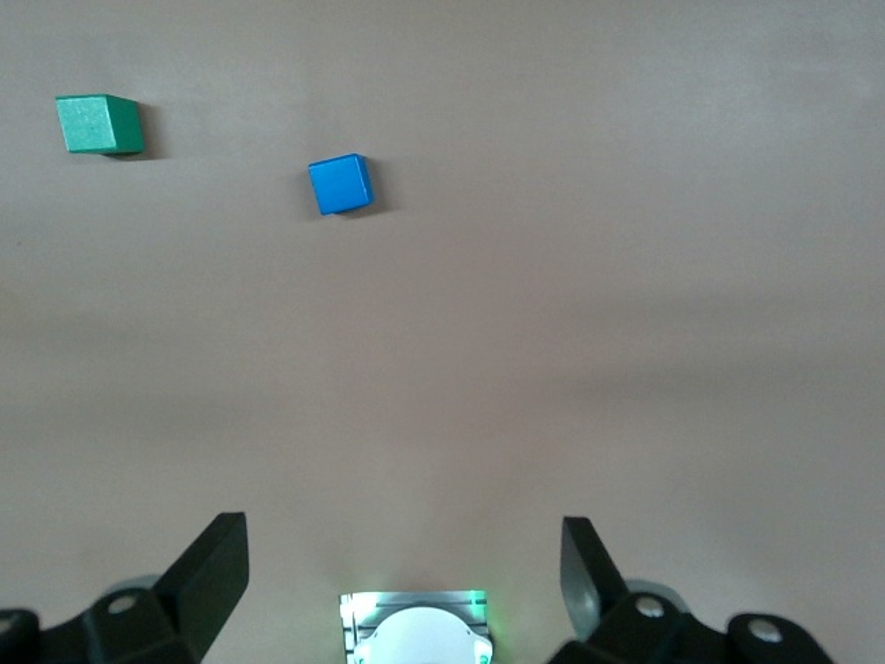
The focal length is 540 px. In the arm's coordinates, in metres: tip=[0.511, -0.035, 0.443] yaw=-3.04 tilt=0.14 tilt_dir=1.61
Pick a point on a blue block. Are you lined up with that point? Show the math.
Blue block: pixel (342, 186)
Going straight down, the gripper lands at: (435, 286)
Error right in the image ≈ -0.089 m
Error up in the image ≈ 0.108 m
Image right, in the arm's axes = (cos(yaw), sin(yaw)) = (cos(-3.04), sin(-3.04)) = (-0.995, -0.101)
Image up, in the arm's axes = (-sin(yaw), cos(yaw)) = (0.101, -0.995)
Move = error right * image right + error up * image up = -0.089 * (-0.995, -0.101) + 0.108 * (0.101, -0.995) = (0.099, -0.098) m
Target = tip + move = (0.511, -0.035) + (0.099, -0.098) = (0.610, -0.133) m
Distance to move = sqrt(0.099^2 + (-0.098)^2) = 0.139 m
Lined up (within 0.02 m)? 0.139 >= 0.02, so no
